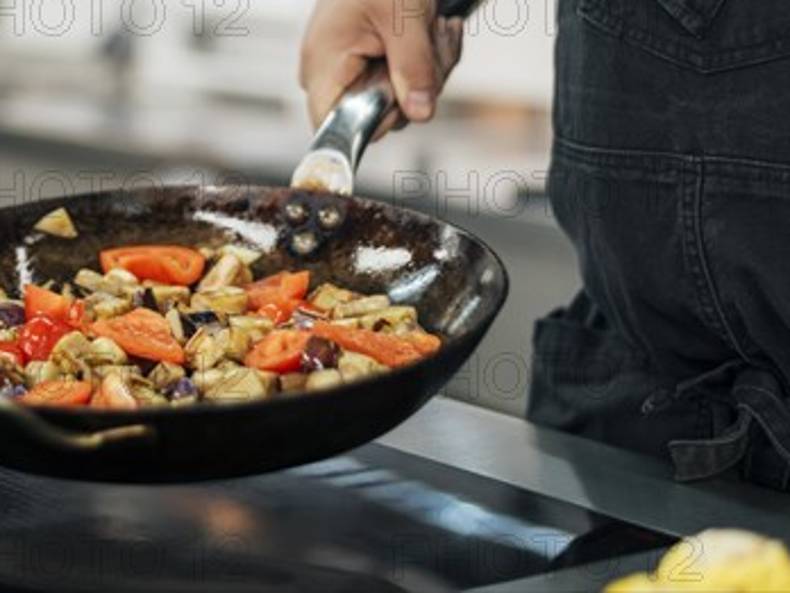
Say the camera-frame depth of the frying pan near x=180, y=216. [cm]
I'd estimate 141 cm.
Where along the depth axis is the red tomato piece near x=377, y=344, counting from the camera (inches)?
Its depth is about 49 in.
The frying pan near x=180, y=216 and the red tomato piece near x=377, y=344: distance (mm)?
I get 185 mm.
